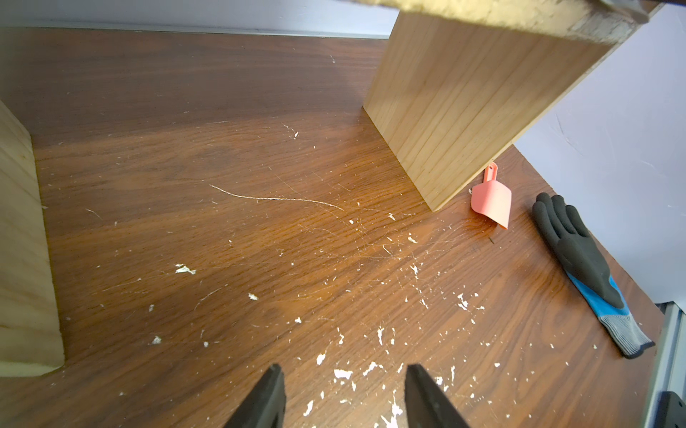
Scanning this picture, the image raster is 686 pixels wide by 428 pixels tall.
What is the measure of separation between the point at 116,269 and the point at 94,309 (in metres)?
0.029

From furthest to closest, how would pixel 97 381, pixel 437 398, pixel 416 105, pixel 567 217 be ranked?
1. pixel 567 217
2. pixel 416 105
3. pixel 97 381
4. pixel 437 398

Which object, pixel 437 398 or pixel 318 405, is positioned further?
pixel 318 405

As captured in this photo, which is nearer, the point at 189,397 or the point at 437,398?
the point at 437,398

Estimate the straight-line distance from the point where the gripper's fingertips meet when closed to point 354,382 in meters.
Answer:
0.133

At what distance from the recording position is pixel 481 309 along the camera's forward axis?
285 mm

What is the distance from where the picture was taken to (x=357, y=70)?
0.426 meters

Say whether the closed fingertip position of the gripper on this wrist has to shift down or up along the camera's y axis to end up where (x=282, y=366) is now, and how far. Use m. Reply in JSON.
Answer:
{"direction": "down", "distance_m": 0.051}

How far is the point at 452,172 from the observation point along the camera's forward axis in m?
0.290

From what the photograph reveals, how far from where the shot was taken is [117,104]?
249 mm

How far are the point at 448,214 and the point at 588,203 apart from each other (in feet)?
1.192

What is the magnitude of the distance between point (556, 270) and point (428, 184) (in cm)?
24.0

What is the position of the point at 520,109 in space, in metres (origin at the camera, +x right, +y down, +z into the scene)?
(0.160, -0.104, 0.217)

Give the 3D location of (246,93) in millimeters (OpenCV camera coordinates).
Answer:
(-127, -169, 313)

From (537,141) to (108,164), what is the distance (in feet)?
2.291

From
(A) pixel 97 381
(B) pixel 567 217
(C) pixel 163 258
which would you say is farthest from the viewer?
(B) pixel 567 217

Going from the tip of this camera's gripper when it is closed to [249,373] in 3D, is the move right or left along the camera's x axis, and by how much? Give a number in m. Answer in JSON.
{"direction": "left", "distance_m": 0.073}

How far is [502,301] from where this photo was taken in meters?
0.301

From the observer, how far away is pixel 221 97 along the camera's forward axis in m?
0.298

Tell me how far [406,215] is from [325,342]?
0.176 m

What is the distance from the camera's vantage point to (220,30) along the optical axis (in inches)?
13.97

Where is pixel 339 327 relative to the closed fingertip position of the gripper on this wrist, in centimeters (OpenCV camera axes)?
(-0.4, 3.2, 12.8)

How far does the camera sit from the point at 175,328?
18.3 cm

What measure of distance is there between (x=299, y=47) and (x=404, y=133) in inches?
9.32

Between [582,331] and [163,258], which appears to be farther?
[582,331]

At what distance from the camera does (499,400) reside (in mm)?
243

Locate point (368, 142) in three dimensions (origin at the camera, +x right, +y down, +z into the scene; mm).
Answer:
(36, -122, 350)
